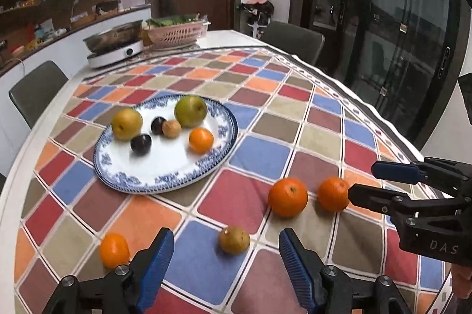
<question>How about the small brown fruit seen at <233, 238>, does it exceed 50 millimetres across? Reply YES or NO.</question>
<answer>NO</answer>
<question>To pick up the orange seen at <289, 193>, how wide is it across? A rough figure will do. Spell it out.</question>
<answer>Forty-one millimetres</answer>
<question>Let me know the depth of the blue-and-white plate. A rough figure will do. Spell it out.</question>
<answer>Two hundred forty-three millimetres</answer>
